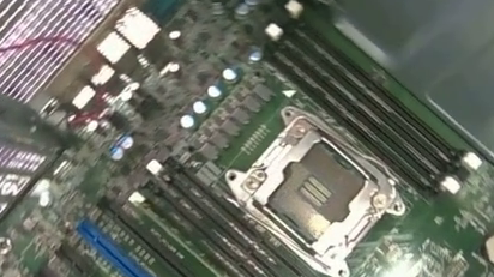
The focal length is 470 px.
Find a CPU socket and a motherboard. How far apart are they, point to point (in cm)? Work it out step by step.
CPU socket: at (313, 188), depth ≈ 30.5 cm
Motherboard: at (248, 188), depth ≈ 30.3 cm
Offset in the image plane ≈ 4.2 cm
Depth offset = 30.5 - 30.3 = 0.2 cm
Straight-line distance = √(offset in the image plane² + depth offset²) = √(4.2² + 0.2²) = 4.2 cm
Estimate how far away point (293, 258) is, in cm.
30.4
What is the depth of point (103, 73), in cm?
29.6
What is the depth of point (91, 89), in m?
0.30
